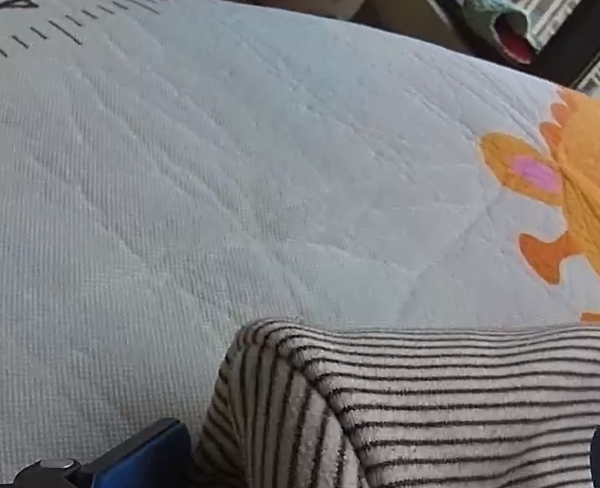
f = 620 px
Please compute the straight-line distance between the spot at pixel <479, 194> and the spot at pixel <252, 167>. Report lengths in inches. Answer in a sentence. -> My estimate is 4.4 in.
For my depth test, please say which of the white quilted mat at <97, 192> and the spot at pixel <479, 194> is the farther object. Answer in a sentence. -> That would be the spot at pixel <479, 194>.
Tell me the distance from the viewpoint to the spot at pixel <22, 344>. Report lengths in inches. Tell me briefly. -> Maybe 5.7 in.
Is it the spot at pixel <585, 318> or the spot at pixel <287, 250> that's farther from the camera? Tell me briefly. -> the spot at pixel <585, 318>
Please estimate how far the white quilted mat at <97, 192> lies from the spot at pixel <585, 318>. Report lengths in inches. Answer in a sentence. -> That's roughly 8.1 in.
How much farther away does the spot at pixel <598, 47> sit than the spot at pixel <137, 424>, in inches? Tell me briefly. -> 36.1 in more distance.
